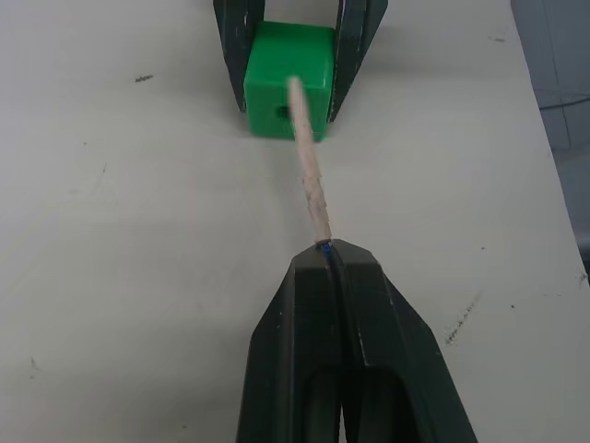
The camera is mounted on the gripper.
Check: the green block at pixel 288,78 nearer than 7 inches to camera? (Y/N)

Y

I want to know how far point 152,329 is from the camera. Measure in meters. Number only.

0.115

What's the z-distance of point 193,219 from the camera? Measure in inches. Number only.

5.2

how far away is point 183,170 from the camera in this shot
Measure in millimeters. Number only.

142

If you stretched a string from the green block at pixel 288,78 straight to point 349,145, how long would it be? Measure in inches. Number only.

1.5

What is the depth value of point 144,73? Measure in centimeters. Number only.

16.2

